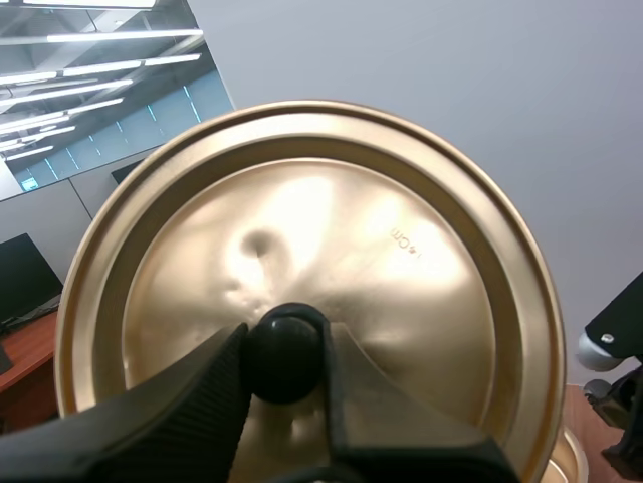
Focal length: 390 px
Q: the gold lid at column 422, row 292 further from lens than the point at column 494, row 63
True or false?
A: False
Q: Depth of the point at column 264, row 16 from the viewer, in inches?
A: 22.6 in
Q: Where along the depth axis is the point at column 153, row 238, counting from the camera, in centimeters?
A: 15.1 cm
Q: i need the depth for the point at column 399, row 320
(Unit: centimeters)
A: 13.8 cm
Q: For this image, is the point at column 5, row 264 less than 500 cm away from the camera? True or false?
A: True
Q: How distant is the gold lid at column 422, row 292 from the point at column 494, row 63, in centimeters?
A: 43.0 cm
